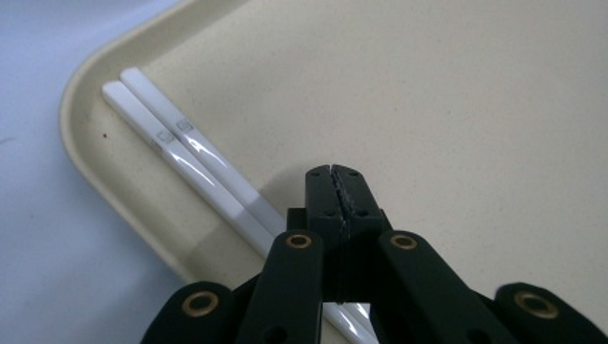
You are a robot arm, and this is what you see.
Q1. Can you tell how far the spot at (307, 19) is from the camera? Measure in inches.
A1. 5.9 inches, roughly.

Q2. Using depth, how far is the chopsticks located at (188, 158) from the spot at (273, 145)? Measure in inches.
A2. ~1.3 inches

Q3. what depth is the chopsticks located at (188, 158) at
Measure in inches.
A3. 4.5 inches.

